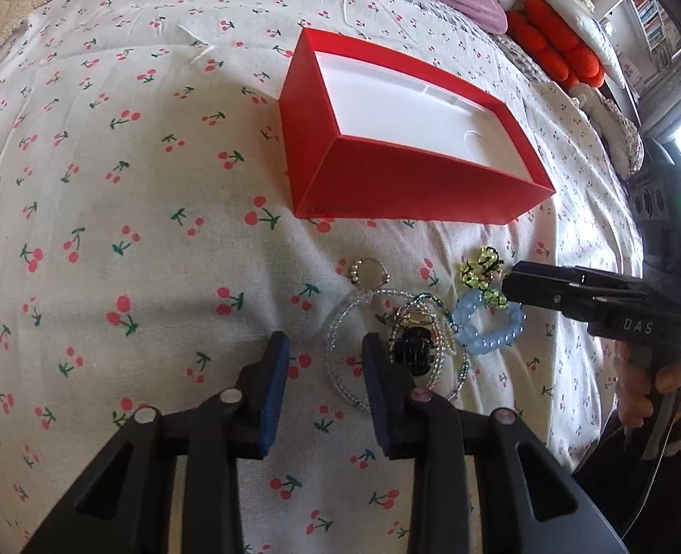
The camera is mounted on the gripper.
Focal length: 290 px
### In this image, is the point at [401, 194] over 200 millimetres away from the camera?
no

### what is distance of the point at [567, 313] to the camera
130 millimetres

### is the point at [347, 378] further away than 200 millimetres from cam
no

### The point at [499, 362] — depth?
166 millimetres

